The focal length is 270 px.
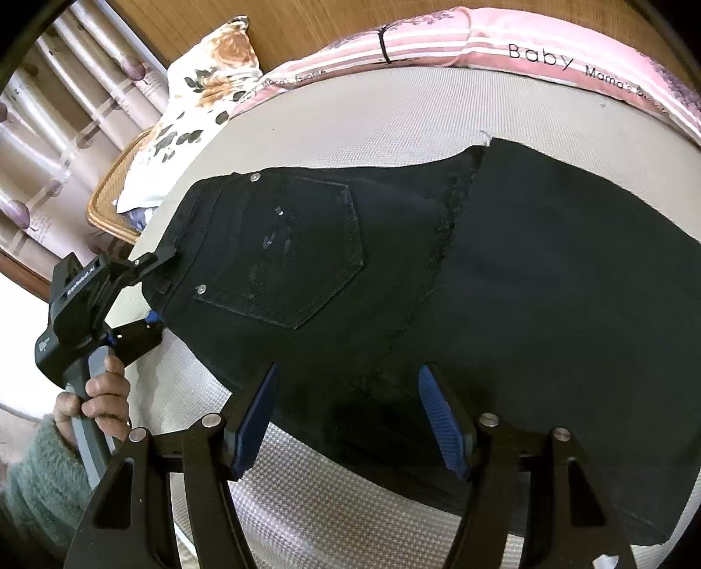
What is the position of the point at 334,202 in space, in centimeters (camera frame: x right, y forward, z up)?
(-1.2, 21.1, 7.6)

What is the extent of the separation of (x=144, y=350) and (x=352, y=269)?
246mm

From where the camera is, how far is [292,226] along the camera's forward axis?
214mm

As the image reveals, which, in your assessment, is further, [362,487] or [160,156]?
[160,156]

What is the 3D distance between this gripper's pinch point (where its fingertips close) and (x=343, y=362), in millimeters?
30

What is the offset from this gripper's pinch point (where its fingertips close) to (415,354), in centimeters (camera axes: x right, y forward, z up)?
(3.6, 1.6, 0.5)

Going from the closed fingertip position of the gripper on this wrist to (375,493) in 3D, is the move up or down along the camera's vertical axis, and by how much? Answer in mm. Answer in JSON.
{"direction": "down", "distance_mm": 74}

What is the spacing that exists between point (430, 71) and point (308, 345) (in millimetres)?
410

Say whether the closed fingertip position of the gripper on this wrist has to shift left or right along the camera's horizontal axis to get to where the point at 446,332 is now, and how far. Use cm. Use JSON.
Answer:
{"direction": "right", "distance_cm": 5.4}

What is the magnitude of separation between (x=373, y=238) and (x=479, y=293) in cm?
8.2

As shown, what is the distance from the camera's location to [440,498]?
108mm

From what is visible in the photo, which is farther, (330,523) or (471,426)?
(330,523)

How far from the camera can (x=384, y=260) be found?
17.7 centimetres

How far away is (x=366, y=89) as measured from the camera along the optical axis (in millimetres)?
313

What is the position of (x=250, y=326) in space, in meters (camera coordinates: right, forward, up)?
(-0.073, 0.192, -0.022)

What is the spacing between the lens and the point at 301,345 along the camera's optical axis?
173mm

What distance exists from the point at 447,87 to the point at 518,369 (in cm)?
33.8

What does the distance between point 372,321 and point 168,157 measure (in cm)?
68.6

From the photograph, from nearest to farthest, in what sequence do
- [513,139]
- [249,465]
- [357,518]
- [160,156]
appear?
1. [249,465]
2. [357,518]
3. [513,139]
4. [160,156]

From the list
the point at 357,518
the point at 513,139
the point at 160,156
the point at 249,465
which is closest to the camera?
the point at 249,465

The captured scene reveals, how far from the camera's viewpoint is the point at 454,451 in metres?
0.068

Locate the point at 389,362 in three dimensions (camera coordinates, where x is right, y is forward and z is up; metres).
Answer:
(0.023, 0.149, -0.037)

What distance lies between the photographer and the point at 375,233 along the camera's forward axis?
0.187 m

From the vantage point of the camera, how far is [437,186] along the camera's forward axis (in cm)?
18.1

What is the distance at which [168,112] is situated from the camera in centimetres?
58.3

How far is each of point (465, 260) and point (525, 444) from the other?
116mm

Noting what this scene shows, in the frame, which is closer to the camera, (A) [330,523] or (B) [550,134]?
(A) [330,523]
